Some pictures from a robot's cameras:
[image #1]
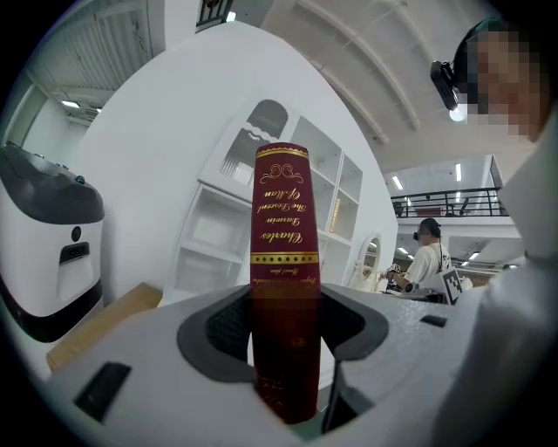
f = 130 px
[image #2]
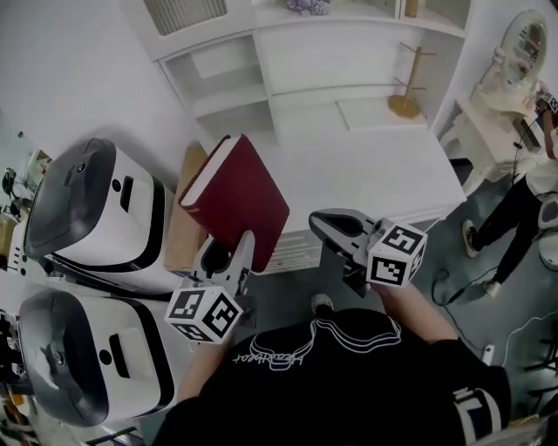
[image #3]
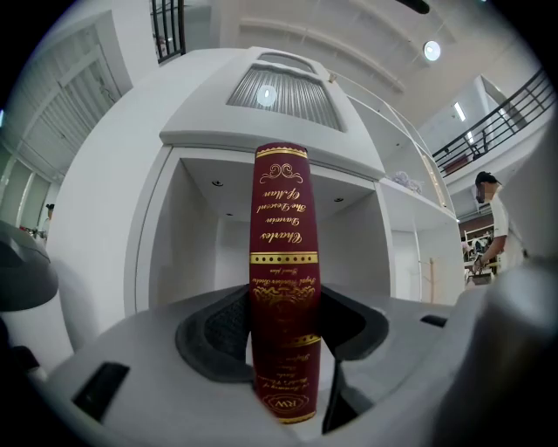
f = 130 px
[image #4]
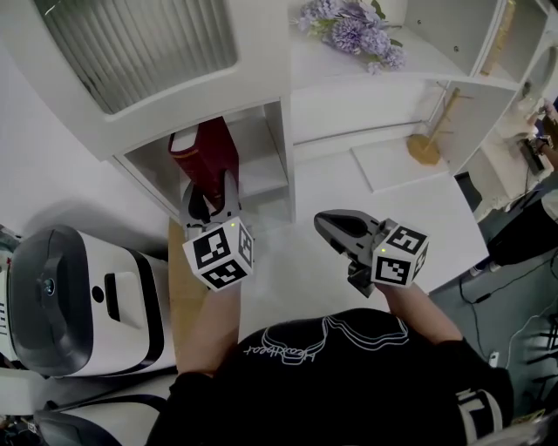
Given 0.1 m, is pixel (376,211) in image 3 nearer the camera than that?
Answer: No
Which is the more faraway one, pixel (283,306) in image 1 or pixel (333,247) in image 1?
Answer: Pixel (333,247) in image 1 is further.
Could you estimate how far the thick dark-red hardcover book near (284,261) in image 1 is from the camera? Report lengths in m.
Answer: Depth: 0.090 m.
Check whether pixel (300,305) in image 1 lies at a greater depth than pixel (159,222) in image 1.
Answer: No
